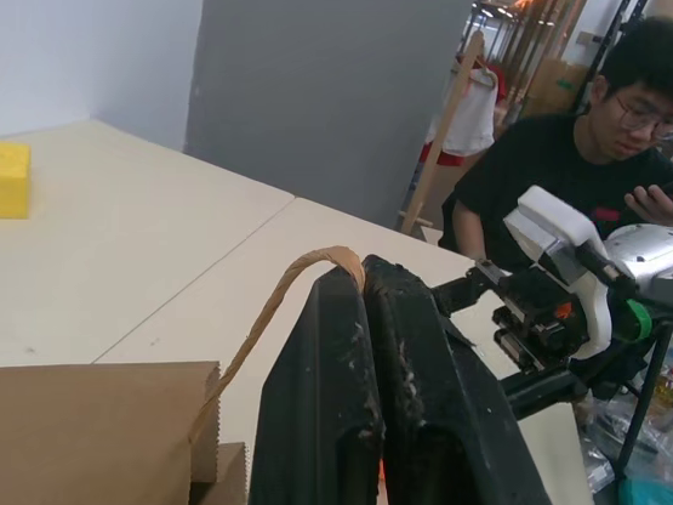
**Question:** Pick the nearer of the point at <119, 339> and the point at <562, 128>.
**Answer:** the point at <119, 339>

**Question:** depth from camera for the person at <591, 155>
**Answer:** 93.2 centimeters

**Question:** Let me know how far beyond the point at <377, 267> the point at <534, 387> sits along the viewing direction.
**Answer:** 16.4 centimeters

